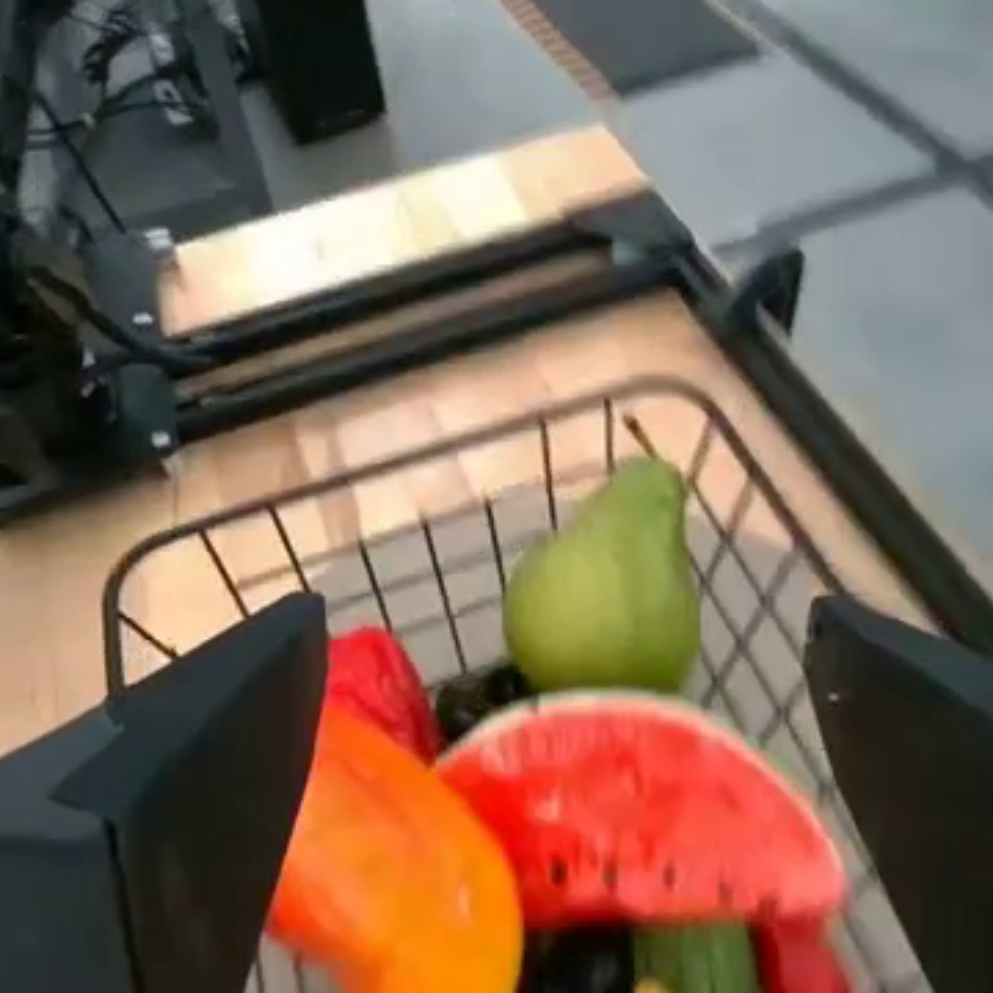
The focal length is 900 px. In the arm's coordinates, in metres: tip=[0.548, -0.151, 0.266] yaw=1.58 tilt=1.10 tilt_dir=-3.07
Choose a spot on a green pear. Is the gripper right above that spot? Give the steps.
Green pear: pixel (605, 575)
Where the gripper would land: below the picture
Gap right in the picture ≈ 0.014 m
Gap up in the picture ≈ 0.129 m
Picture right, in the arm's axes = (cos(yaw), sin(yaw)) = (cos(1.58), sin(1.58)) = (-0.009, 1.000)
Picture up, in the arm's axes = (-sin(yaw), cos(yaw)) = (-1.000, -0.009)
Move = gap right × picture right + gap up × picture up = 0.014 × (-0.009, 1.000) + 0.129 × (-1.000, -0.009) = (-0.129, 0.013) m
Goal = tip + move = (0.548, -0.151) + (-0.129, 0.013) = (0.419, -0.138) m
Distance to move = √((-0.129)² + 0.013²) = 0.130 m
Lined up (within 0.02 m)? 0.130 ≥ 0.02, so no
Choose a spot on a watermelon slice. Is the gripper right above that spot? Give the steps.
Watermelon slice: pixel (660, 812)
Where the gripper would land: below the picture
Gap right in the picture ≈ 0.022 m
Gap up in the picture ≈ 0.046 m
Picture right, in the arm's axes = (cos(yaw), sin(yaw)) = (cos(1.58), sin(1.58)) = (-0.009, 1.000)
Picture up, in the arm's axes = (-sin(yaw), cos(yaw)) = (-1.000, -0.009)
Move = gap right × picture right + gap up × picture up = 0.022 × (-0.009, 1.000) + 0.046 × (-1.000, -0.009) = (-0.046, 0.022) m
Goal = tip + move = (0.548, -0.151) + (-0.046, 0.022) = (0.502, -0.129) m
Distance to move = √((-0.046)² + 0.022²) = 0.051 m
Lined up (within 0.02 m)? 0.051 ≥ 0.02, so no
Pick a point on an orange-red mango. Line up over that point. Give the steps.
Orange-red mango: pixel (384, 856)
Where the gripper would land: below the picture
Gap right in the picture ≈ -0.054 m
Gap up in the picture ≈ 0.029 m
Picture right, in the arm's axes = (cos(yaw), sin(yaw)) = (cos(1.58), sin(1.58)) = (-0.009, 1.000)
Picture up, in the arm's axes = (-sin(yaw), cos(yaw)) = (-1.000, -0.009)
Move = gap right × picture right + gap up × picture up = -0.054 × (-0.009, 1.000) + 0.029 × (-1.000, -0.009) = (-0.029, -0.054) m
Goal = tip + move = (0.548, -0.151) + (-0.029, -0.054) = (0.519, -0.205) m
Distance to move = √((-0.029)² + (-0.054)²) = 0.061 m
Lined up already (within 0.02 m)? 0.061 ≥ 0.02, so no
